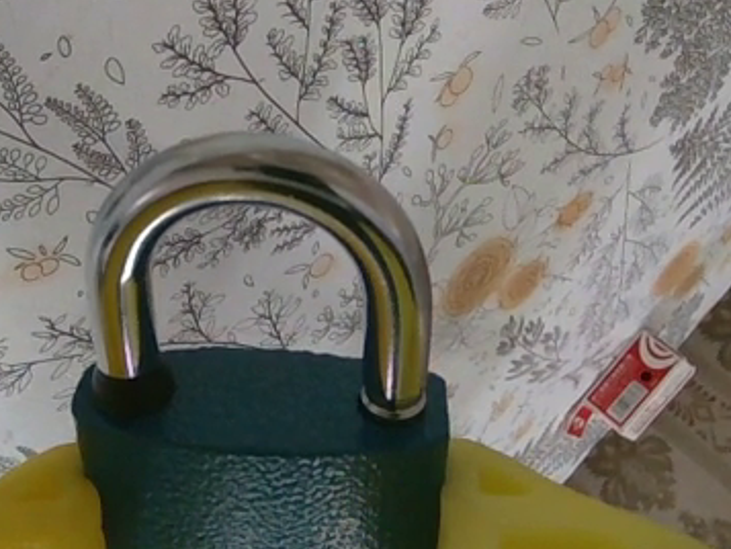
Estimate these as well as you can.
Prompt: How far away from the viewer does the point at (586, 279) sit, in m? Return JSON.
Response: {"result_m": 0.408}

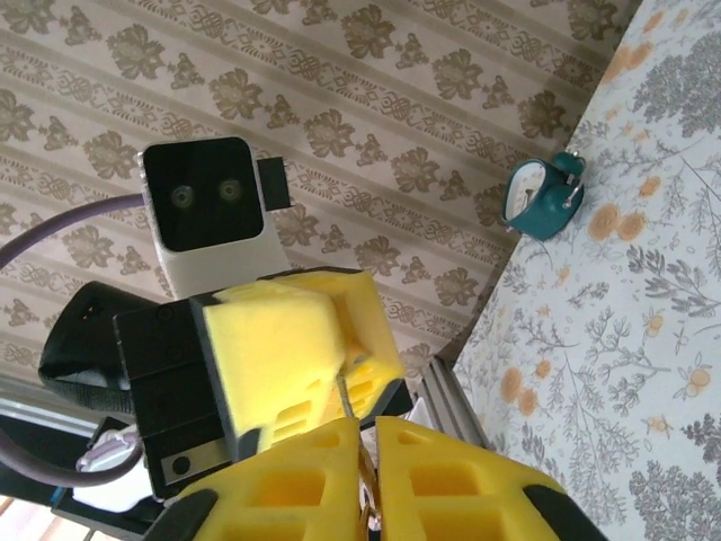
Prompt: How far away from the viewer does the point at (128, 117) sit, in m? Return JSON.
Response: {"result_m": 0.595}

